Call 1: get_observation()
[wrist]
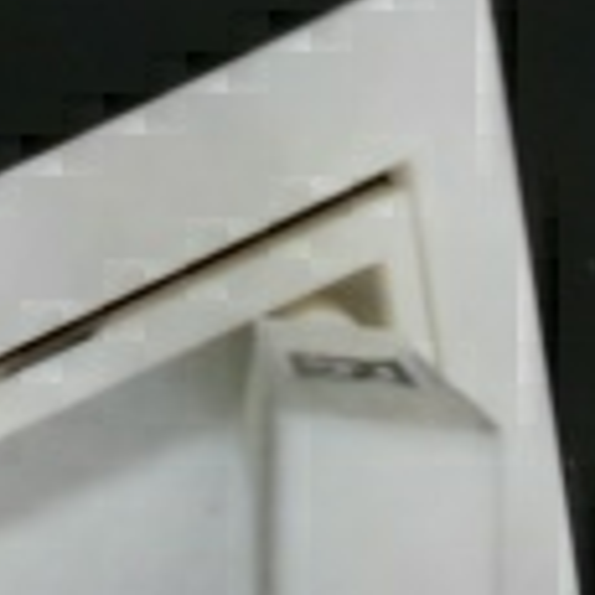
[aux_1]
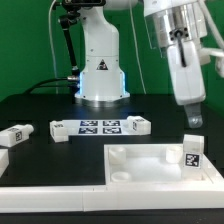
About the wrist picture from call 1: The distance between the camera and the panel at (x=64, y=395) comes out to 0.164 metres.
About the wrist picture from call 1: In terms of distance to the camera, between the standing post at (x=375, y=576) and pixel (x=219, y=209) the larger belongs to pixel (x=219, y=209).
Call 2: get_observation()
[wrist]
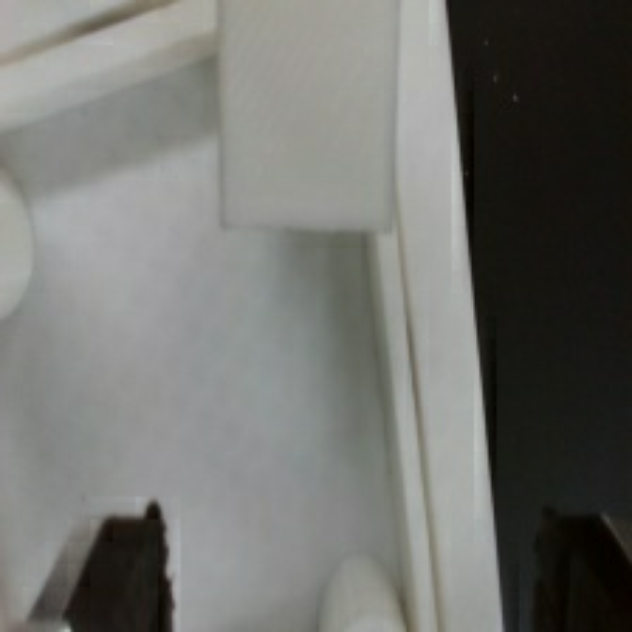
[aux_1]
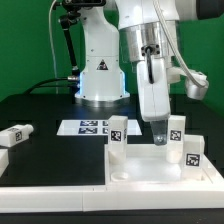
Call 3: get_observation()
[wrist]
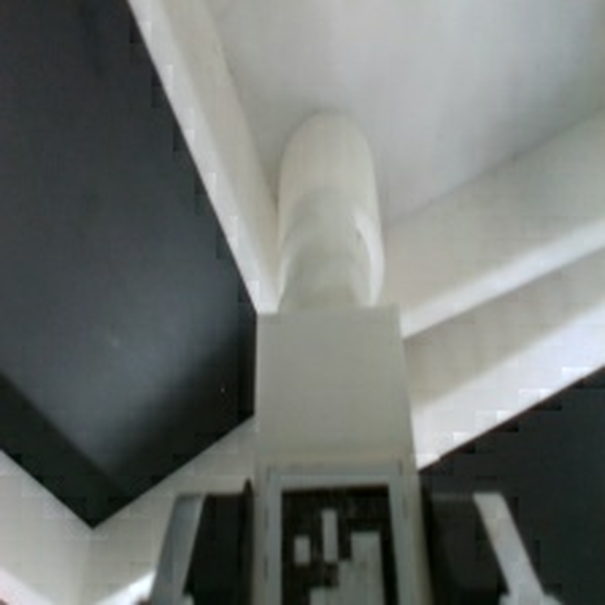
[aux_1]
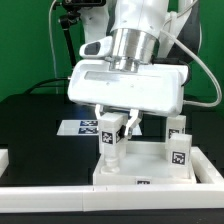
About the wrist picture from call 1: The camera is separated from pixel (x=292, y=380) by 0.121 metres.
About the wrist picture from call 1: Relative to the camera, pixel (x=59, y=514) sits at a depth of 0.192 metres.
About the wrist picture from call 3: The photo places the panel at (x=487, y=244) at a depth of 0.136 metres.
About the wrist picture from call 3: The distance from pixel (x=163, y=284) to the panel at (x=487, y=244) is 0.123 metres.
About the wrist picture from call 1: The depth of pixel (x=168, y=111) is 0.162 metres.
